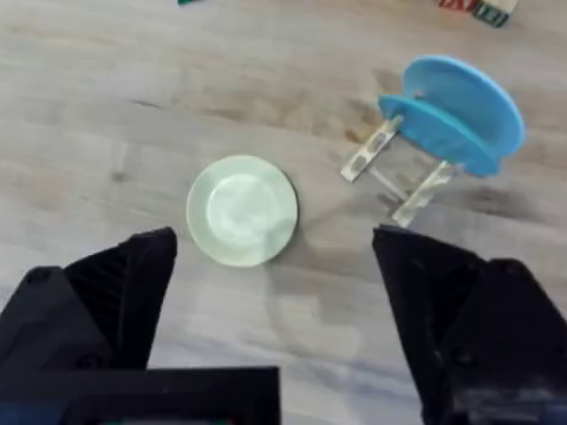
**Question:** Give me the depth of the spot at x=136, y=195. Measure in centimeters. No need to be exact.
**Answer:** It's about 46 cm away.

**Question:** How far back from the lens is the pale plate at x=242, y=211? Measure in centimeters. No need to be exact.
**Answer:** Somewhere near 44 cm.

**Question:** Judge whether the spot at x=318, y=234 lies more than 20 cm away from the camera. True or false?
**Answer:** True

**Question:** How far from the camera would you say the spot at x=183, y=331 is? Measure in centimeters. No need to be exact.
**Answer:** Around 45 cm.

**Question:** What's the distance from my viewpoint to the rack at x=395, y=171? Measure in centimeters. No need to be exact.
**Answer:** Its depth is about 44 cm.

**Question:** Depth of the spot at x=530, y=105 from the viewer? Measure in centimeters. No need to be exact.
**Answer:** Maybe 43 cm.

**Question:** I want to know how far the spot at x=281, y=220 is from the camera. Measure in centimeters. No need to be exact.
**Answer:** Maybe 44 cm.

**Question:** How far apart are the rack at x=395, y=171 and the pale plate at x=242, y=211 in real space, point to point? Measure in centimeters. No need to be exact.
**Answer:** They're about 16 cm apart.

